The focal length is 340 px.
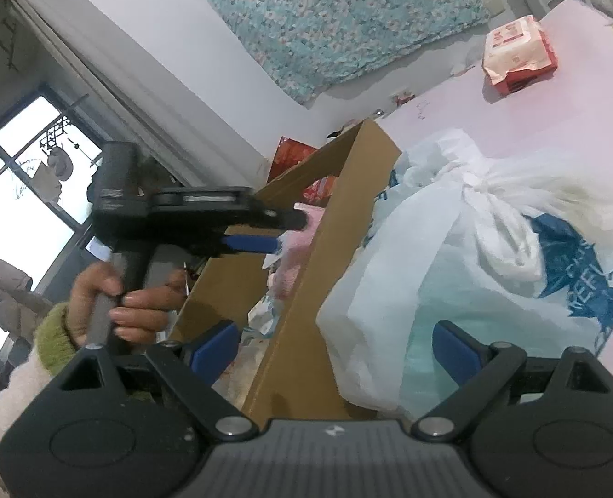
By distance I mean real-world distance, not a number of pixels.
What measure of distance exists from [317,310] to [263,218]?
84 millimetres

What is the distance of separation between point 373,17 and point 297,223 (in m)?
1.615

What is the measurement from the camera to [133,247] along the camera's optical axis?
261 mm

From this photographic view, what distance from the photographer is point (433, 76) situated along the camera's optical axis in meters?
1.555

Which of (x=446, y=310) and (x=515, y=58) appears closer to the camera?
(x=446, y=310)

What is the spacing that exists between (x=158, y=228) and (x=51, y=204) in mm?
2584

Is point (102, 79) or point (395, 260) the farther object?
point (102, 79)

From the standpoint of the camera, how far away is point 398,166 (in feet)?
0.939

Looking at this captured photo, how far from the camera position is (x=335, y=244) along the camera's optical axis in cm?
27.6

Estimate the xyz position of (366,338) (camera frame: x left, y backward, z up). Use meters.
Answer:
(-0.029, -0.162, -0.044)

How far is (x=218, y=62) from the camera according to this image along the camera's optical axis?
1581 millimetres

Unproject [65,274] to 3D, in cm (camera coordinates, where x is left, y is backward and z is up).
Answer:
(168.3, -196.4, -17.6)

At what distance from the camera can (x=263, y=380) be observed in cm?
20.2

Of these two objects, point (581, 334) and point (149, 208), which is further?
point (149, 208)

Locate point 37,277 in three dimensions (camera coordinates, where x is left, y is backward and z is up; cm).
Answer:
(191.9, -189.0, -20.0)

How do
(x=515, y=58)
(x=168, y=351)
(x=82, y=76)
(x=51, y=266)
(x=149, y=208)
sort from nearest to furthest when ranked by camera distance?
(x=168, y=351) < (x=149, y=208) < (x=515, y=58) < (x=82, y=76) < (x=51, y=266)

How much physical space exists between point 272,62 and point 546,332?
198.7cm

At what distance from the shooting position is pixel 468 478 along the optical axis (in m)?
0.040

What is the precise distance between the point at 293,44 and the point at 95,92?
1.089 metres

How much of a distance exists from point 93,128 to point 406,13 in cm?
256.2

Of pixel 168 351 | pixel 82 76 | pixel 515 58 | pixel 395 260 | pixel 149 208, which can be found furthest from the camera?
pixel 82 76

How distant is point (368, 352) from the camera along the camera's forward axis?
0.543ft

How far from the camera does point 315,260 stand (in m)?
0.259
